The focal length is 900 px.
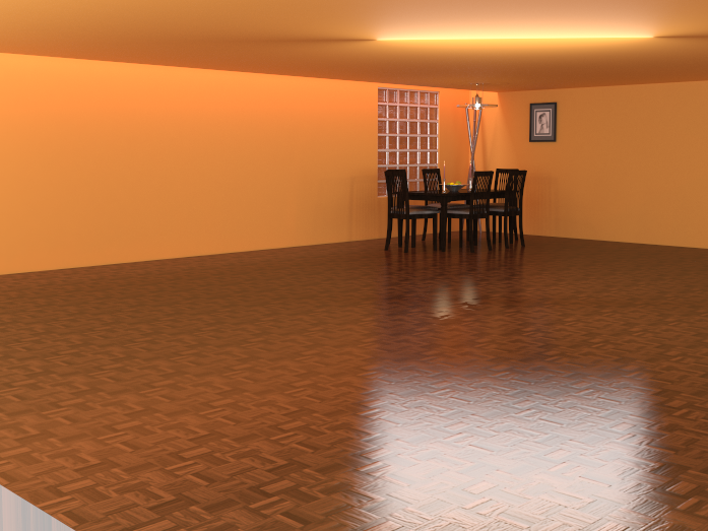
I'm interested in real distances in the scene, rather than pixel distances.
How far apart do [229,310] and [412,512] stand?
3294 millimetres

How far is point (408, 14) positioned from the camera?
475 cm

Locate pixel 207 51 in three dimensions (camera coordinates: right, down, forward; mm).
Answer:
(-1065, -1561, 6497)

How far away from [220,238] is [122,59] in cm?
221

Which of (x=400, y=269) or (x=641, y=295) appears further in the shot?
(x=400, y=269)

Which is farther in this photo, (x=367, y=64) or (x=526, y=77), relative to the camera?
(x=526, y=77)

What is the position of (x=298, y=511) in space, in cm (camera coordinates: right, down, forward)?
(-15, 67, 250)

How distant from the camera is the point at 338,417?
337 cm

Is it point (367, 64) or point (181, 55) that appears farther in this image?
point (367, 64)

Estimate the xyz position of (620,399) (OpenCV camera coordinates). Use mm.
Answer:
(1061, 533, 3621)

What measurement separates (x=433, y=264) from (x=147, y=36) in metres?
3.36

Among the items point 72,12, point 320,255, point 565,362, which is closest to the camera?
point 565,362

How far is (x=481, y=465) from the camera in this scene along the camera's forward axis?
2.86 metres

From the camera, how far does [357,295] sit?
6.19m

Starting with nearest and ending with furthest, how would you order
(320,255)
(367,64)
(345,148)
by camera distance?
(367,64) → (320,255) → (345,148)

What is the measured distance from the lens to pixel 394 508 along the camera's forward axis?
8.28ft

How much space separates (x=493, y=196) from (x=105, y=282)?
14.2 feet

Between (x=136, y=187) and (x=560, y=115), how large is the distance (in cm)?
502

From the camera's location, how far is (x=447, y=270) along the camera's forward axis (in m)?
7.52

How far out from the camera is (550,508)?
2.53 metres

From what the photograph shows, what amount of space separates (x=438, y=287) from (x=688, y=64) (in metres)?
2.97

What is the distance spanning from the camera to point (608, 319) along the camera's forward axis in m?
5.34

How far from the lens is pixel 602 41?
19.3ft
